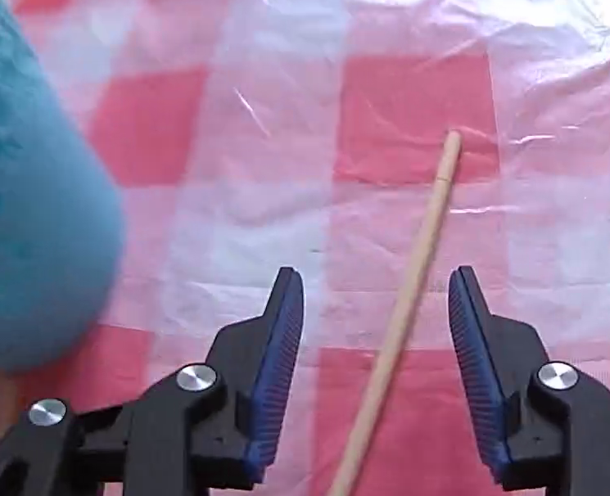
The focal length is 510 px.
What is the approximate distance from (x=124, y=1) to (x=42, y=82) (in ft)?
0.47

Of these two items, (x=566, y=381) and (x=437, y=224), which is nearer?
(x=566, y=381)

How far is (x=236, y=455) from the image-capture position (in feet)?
0.24

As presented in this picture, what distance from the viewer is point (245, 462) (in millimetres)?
72

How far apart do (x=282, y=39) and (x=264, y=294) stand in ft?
0.36

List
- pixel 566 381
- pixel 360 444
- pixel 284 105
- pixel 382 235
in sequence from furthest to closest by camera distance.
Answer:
pixel 284 105, pixel 382 235, pixel 360 444, pixel 566 381

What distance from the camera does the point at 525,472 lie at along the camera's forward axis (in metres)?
0.07

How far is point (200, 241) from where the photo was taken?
0.579ft

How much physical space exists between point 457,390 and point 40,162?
0.438ft

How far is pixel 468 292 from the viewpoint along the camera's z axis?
0.10m

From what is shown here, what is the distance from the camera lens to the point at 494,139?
16.4 cm

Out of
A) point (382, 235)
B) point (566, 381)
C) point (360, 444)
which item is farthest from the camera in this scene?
point (382, 235)

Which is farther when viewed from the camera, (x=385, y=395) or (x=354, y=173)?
(x=354, y=173)

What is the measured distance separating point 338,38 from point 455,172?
7.9 cm

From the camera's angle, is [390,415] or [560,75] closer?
[390,415]

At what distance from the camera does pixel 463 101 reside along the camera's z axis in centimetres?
17.2

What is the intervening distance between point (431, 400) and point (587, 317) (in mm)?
53

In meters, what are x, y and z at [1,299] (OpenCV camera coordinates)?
(-0.088, 0.019, 0.127)

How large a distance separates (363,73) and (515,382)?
5.61 inches

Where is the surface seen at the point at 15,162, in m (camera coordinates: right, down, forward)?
(-0.076, -0.019, 0.115)

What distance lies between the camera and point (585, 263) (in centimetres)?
14.1

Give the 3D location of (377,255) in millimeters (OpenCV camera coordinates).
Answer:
(23, 3, 160)

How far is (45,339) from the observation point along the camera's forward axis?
154 mm
